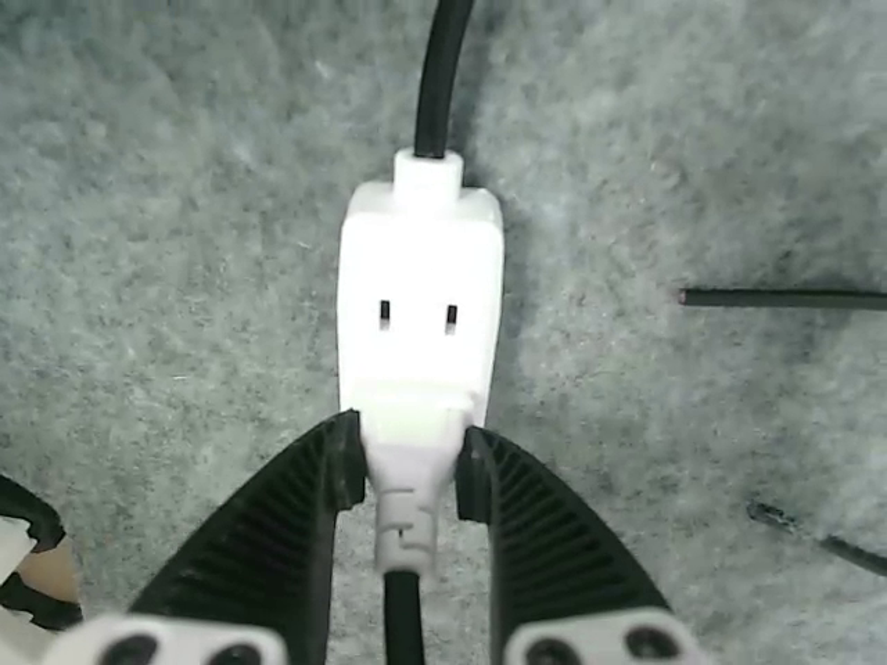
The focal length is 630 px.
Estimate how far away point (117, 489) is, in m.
0.18
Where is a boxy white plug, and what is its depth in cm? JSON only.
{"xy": [423, 243], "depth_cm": 12.3}
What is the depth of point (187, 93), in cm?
12.2
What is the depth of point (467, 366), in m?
0.13
